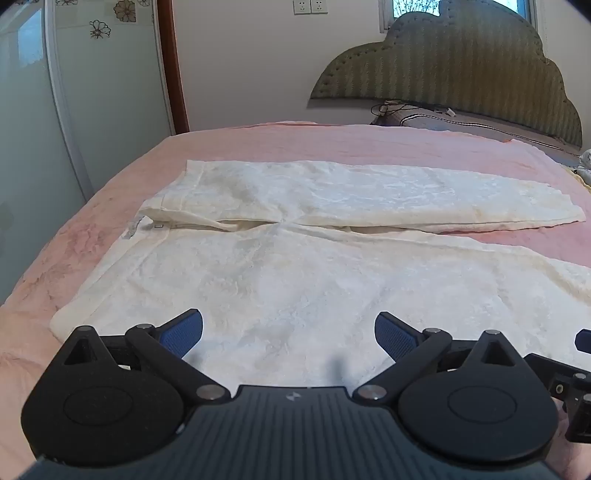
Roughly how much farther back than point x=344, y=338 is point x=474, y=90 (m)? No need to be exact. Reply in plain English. Approximately 0.90 m.
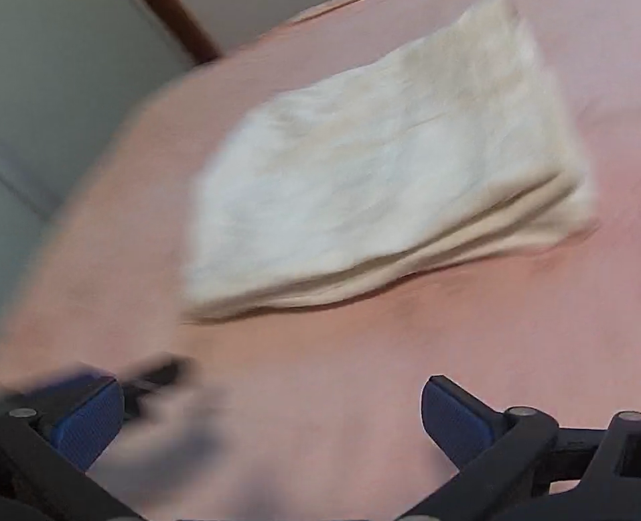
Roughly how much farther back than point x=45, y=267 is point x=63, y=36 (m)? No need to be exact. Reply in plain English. Approximately 0.49 m.
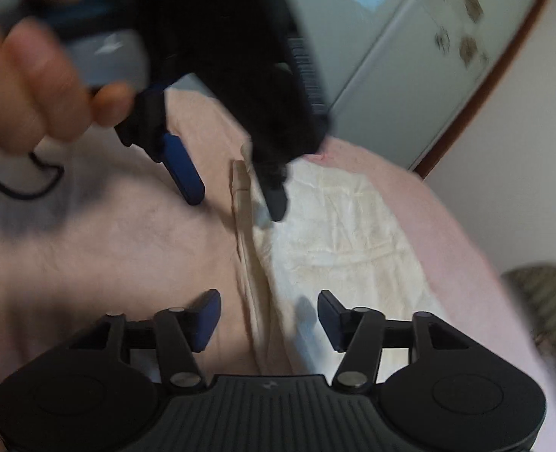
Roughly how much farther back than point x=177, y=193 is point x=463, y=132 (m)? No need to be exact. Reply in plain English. Approximately 1.06 m.
